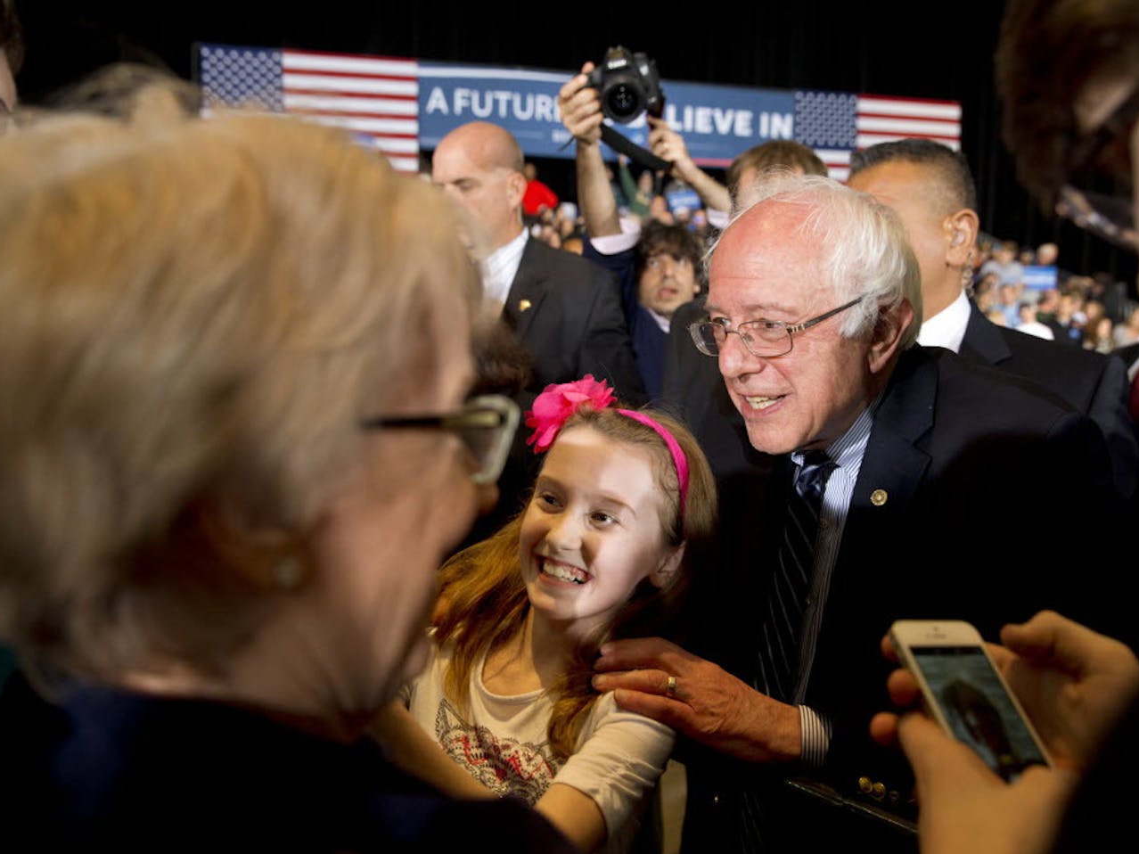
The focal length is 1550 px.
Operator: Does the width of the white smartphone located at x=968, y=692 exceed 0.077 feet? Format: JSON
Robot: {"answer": true}
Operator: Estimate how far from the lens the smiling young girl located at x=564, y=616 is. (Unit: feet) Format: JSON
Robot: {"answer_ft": 4.4}
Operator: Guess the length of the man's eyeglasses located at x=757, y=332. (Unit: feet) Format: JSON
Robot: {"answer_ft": 0.5}
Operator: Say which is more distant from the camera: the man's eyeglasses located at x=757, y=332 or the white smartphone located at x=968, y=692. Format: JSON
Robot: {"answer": "man's eyeglasses"}
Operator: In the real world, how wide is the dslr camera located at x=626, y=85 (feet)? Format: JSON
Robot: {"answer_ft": 0.4}
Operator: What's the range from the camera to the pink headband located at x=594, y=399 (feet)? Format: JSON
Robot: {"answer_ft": 4.8}
